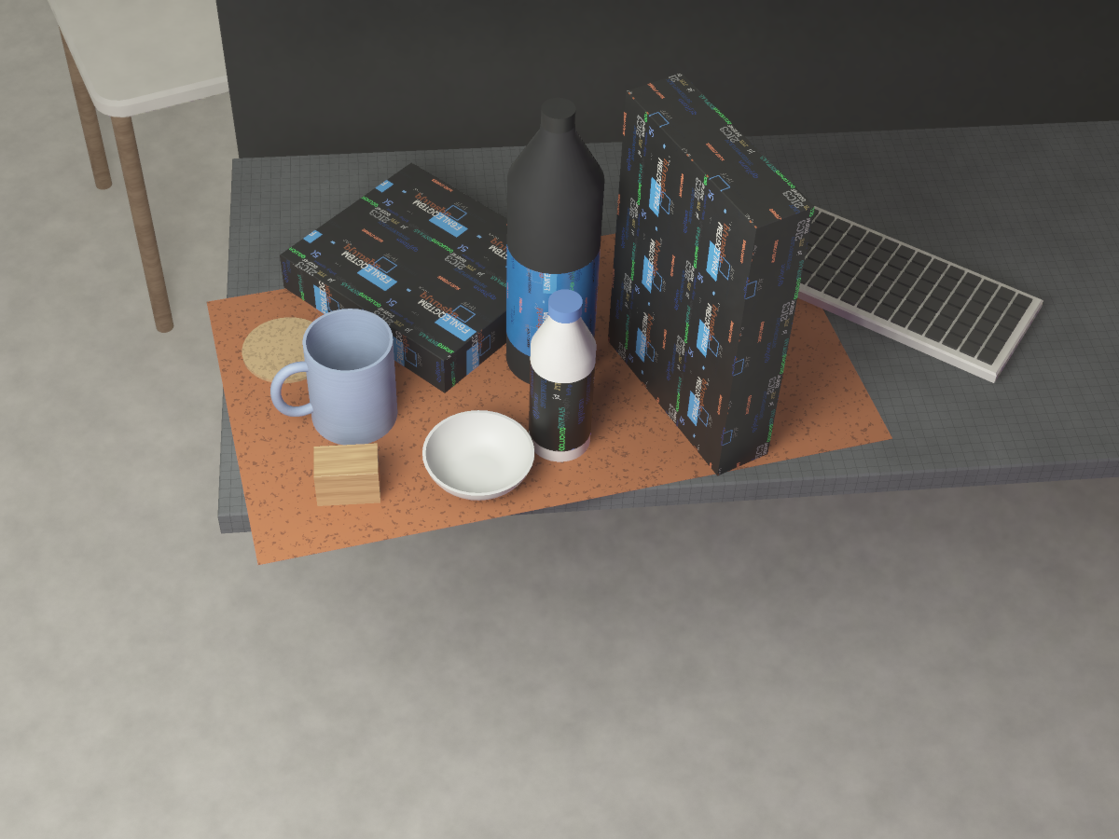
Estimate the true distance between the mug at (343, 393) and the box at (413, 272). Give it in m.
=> 0.20 meters
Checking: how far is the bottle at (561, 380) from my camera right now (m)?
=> 1.50 meters
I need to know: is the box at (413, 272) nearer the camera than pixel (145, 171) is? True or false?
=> True
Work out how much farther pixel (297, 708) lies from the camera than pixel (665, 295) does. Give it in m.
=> 0.68 meters
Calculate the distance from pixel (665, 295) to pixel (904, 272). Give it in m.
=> 0.34 meters
